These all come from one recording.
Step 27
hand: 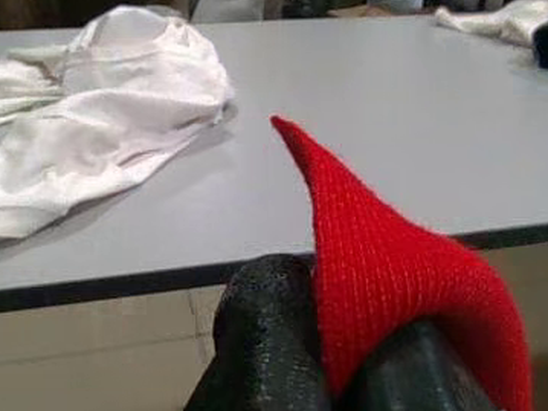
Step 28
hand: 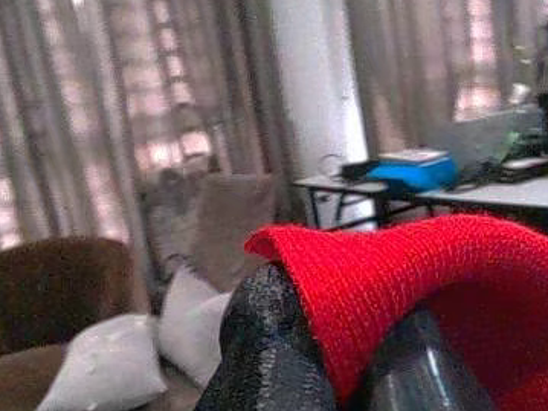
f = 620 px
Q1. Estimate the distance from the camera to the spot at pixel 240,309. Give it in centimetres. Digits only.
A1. 7.5

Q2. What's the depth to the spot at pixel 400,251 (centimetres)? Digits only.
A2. 7.7

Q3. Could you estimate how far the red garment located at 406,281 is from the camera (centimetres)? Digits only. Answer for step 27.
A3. 6.7

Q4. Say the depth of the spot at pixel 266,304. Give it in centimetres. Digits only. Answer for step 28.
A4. 7.2

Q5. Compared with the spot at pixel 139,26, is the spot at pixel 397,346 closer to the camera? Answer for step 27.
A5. yes

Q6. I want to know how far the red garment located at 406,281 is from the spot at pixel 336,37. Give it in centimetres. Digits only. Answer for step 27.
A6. 87.3

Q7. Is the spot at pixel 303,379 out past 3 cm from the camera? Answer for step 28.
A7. yes

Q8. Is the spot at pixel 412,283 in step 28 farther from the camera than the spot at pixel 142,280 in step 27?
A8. no

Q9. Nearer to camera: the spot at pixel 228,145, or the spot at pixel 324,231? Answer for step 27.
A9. spot at pixel 324,231

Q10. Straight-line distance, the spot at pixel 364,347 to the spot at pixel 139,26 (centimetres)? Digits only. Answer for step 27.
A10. 55.1

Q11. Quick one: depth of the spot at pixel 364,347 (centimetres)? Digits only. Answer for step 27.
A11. 6.3

